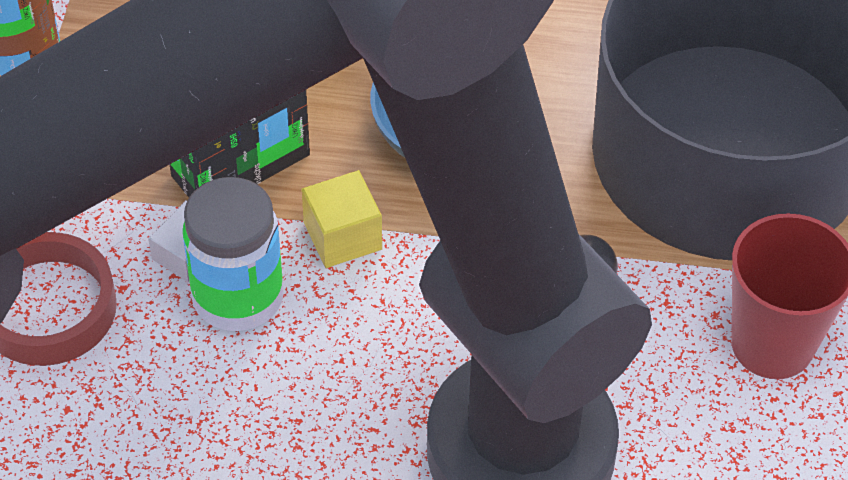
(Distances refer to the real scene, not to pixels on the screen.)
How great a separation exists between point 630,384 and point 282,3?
57.0cm

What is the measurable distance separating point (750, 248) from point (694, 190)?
0.193 ft

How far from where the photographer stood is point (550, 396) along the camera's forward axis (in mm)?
1136

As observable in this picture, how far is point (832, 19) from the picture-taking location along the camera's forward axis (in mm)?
1429

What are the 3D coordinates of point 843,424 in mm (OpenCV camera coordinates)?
(271, 119, 1313)

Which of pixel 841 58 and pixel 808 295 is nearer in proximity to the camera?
pixel 808 295

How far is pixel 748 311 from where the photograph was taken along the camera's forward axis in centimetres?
127.6

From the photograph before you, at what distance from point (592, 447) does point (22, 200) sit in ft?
1.62

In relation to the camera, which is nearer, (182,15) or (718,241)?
(182,15)

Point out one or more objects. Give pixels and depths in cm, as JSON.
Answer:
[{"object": "jar", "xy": [233, 254], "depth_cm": 127.8}]

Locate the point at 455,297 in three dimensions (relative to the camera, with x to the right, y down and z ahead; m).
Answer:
(0.018, 0.032, 1.142)

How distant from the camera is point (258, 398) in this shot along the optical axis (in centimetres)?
132.0

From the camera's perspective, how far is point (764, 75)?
4.857ft

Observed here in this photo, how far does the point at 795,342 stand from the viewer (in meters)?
1.28

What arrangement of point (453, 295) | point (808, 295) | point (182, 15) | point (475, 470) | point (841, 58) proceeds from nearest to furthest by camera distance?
1. point (182, 15)
2. point (453, 295)
3. point (475, 470)
4. point (808, 295)
5. point (841, 58)

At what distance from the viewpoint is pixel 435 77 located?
838mm

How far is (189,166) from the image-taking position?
1.38 meters

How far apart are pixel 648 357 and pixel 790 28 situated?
0.933ft
